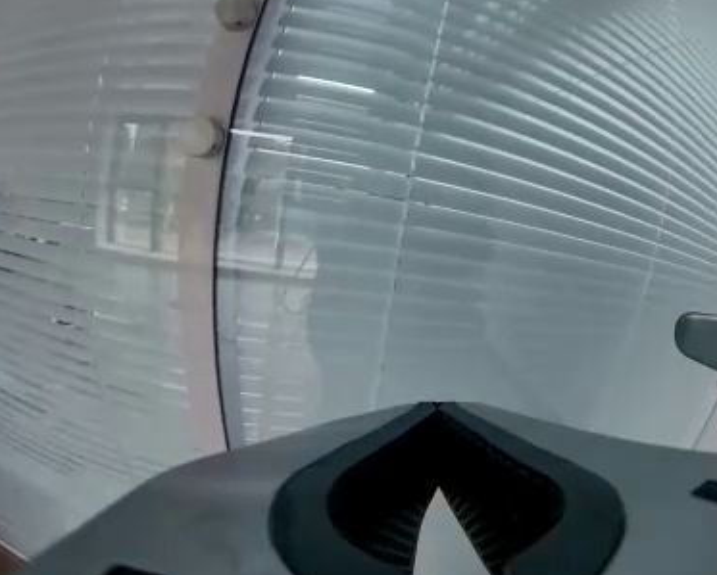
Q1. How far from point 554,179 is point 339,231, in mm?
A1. I get 229 mm.

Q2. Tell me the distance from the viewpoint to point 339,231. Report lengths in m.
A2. It's 0.256 m away.

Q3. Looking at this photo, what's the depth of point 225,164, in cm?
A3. Its depth is about 22.9 cm.

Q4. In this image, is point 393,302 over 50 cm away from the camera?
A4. No

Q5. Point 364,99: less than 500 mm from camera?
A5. Yes

